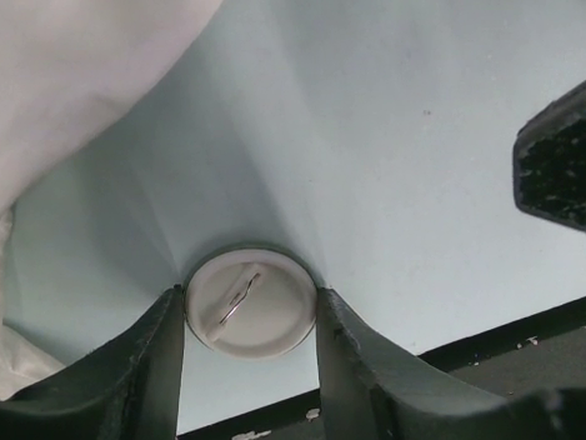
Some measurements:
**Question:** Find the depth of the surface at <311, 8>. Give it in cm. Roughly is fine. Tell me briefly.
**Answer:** Its depth is about 12 cm.

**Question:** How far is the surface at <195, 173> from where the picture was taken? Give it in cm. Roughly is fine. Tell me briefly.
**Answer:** 13 cm from the camera.

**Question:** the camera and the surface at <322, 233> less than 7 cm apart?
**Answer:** Nope.

